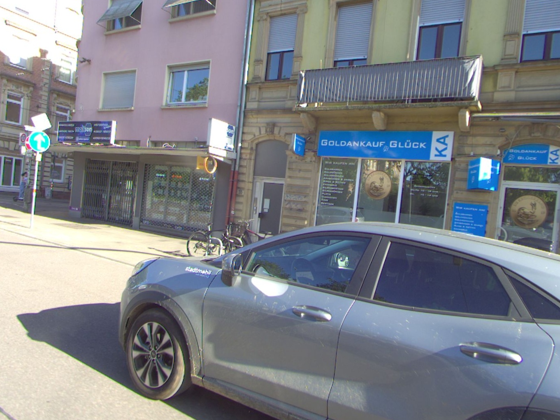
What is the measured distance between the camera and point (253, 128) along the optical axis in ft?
42.9

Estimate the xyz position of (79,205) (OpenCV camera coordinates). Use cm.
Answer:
(-883, -21, 1809)

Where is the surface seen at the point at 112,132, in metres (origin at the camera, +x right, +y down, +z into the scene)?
(-6.09, -2.73, 14.93)

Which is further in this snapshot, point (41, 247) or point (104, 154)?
point (104, 154)

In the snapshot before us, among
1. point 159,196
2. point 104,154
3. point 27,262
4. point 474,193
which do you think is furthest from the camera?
point 104,154

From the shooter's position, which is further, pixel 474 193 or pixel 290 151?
pixel 290 151

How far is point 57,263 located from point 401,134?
8479mm

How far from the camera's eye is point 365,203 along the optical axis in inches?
522

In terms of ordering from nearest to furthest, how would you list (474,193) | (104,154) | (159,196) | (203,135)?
(474,193) < (203,135) < (159,196) < (104,154)

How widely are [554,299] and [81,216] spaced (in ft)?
62.1

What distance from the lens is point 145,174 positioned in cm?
1578

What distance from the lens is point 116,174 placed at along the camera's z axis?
16887mm

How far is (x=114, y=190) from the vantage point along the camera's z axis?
16.9m

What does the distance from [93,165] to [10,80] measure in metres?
16.3

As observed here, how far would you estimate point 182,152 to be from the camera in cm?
1329

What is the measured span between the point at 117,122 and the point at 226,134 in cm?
642

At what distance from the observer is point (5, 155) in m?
33.6

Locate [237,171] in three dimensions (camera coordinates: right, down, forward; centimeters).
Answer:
(-137, -120, 1328)

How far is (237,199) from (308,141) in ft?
10.0

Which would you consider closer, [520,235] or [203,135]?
[520,235]

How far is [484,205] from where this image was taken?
9479 millimetres

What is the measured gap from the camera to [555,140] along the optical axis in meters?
8.91

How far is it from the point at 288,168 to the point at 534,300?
34.4ft
